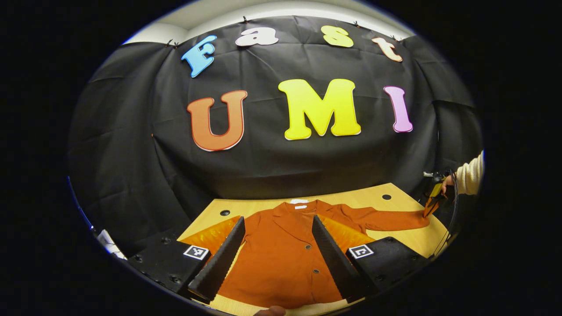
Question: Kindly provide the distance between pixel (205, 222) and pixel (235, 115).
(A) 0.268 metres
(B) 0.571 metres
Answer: (B)

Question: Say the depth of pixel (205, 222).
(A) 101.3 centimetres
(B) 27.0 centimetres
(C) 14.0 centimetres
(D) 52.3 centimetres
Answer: (D)

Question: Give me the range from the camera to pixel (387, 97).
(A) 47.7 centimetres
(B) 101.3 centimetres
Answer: (A)

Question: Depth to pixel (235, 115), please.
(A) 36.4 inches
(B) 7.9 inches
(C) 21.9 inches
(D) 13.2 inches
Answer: (C)

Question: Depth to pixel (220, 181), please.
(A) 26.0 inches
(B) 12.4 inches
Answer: (A)

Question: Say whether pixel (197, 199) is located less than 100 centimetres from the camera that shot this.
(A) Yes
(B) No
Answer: (A)

